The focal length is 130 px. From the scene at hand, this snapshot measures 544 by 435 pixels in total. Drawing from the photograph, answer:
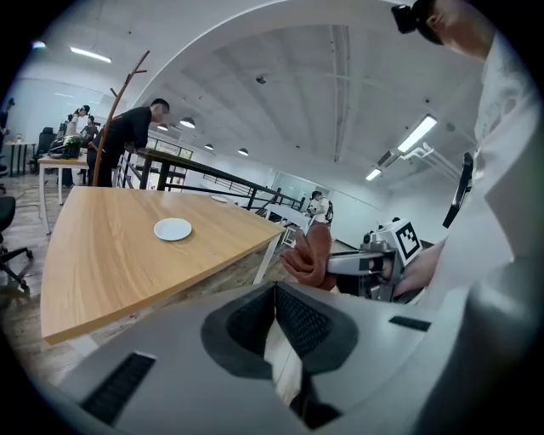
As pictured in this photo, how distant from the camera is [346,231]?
506.5cm

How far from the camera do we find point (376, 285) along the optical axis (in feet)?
0.57

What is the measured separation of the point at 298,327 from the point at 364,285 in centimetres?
19.8

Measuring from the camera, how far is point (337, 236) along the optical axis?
5186 millimetres

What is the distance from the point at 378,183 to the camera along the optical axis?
4.54 m

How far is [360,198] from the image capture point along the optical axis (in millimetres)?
4874

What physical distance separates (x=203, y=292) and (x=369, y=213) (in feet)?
20.20

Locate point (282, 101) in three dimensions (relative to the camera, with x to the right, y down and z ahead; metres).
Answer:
(0.299, -3.360, 2.951)

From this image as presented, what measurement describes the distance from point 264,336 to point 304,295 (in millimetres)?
49

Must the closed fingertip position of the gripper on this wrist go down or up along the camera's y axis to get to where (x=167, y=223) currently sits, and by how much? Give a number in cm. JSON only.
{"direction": "up", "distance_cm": 3.3}

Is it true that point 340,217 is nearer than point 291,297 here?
No

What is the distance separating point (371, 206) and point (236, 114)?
6.64 m

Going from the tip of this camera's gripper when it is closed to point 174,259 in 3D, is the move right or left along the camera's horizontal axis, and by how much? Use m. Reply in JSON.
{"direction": "left", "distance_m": 0.263}

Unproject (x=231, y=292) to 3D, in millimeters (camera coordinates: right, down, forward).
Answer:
(-31, 58, 88)

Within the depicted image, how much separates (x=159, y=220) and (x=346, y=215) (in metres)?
5.91

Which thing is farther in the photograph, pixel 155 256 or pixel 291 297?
pixel 155 256

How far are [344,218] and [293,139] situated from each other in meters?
4.00

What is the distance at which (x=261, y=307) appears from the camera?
8.6cm

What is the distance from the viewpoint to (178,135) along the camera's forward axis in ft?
16.44

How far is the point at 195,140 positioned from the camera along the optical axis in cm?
572.6

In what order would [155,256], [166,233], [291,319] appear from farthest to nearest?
[166,233] > [155,256] > [291,319]

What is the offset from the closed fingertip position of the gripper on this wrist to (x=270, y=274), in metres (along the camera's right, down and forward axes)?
(-0.029, 0.717, 1.527)

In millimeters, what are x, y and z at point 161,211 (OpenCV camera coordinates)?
(-505, -30, 476)

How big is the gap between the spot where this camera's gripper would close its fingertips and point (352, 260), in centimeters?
13.4

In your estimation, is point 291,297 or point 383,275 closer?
point 291,297

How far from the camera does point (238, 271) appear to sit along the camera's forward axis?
1.46 meters

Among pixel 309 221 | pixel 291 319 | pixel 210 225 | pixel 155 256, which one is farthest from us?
pixel 309 221
